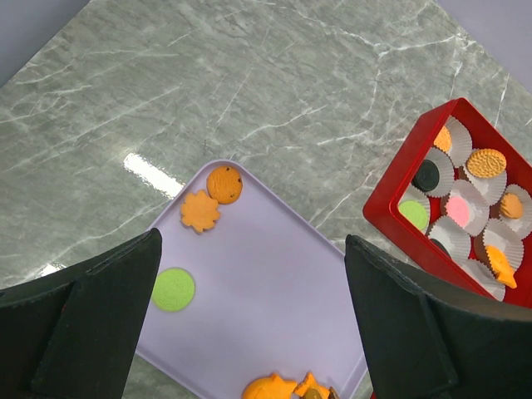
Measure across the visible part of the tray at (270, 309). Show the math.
Real size ≈ 23.2 cm
Edge pixels: (251, 174), (251, 381)
Apparent size = 381 - 174 = 207 px
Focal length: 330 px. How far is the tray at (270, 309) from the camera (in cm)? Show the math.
Depth = focal length · real size / apparent size = 330 · 23.2 / 207 = 37.0 cm
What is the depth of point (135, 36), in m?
0.37
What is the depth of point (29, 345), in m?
0.07
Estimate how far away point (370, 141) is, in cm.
45.0
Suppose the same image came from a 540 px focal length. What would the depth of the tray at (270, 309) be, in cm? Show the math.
Depth = focal length · real size / apparent size = 540 · 23.2 / 207 = 60.5 cm
